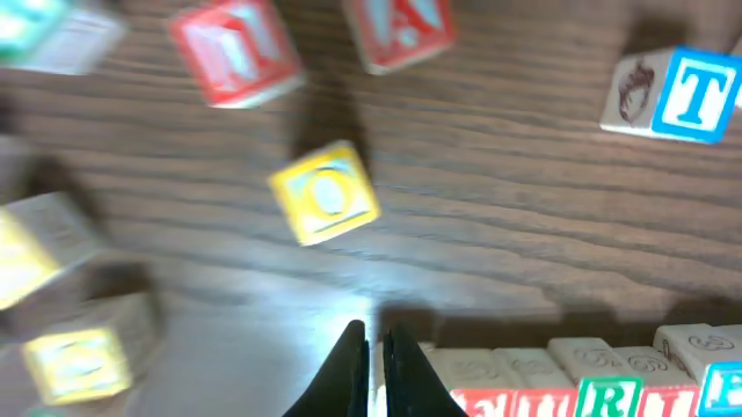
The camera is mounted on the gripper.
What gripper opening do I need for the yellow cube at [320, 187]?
approx. 32 mm
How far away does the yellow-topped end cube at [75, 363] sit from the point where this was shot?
approx. 147 mm
